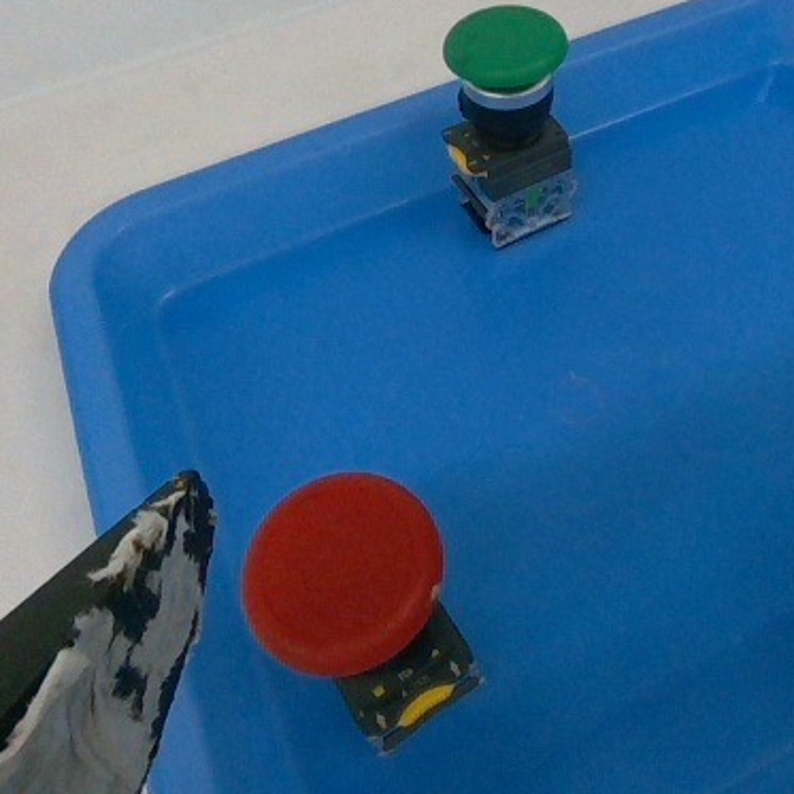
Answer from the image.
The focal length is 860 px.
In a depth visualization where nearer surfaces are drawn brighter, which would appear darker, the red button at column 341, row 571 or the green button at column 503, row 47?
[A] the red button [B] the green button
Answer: B
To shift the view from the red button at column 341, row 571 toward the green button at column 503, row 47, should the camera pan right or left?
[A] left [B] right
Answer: B
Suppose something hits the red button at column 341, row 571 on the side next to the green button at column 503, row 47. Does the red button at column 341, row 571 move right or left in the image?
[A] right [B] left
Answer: B
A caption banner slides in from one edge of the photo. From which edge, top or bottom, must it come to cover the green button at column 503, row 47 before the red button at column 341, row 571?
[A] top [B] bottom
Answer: A
